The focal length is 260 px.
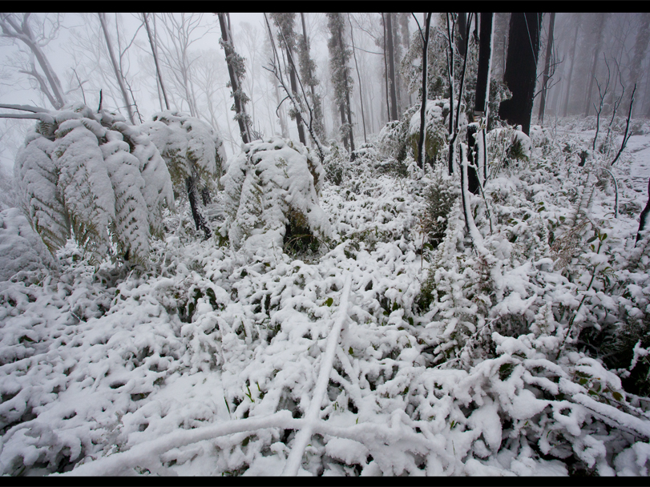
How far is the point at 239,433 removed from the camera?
122 centimetres

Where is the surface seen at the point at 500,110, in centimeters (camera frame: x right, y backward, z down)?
(375, -526, -282)

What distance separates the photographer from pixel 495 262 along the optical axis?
164 centimetres

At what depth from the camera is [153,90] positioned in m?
34.4

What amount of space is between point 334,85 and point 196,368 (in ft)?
56.8

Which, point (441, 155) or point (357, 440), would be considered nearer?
point (357, 440)

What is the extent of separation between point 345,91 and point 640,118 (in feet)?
61.4

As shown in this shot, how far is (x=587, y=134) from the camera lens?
32.9 feet

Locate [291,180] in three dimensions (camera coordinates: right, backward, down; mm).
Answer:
(-354, -2808, -687)

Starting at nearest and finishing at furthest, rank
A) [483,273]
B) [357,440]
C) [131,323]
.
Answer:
1. [357,440]
2. [483,273]
3. [131,323]

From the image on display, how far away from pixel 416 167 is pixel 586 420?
4.12 meters

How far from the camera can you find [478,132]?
2707 mm

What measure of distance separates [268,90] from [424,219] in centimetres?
4434

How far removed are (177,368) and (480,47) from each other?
453 cm

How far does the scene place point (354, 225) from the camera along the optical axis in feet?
11.6

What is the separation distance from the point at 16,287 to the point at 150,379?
1840mm

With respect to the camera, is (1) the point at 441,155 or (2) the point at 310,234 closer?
(2) the point at 310,234

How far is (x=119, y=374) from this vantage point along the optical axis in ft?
5.68

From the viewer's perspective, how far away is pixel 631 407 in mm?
995

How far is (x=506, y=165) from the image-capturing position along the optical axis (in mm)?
4316

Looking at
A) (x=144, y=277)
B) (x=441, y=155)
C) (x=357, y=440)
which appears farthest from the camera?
(x=441, y=155)

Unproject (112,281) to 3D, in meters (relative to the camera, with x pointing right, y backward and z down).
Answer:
(-2.20, -2.77, 0.40)

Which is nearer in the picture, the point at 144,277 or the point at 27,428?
the point at 27,428
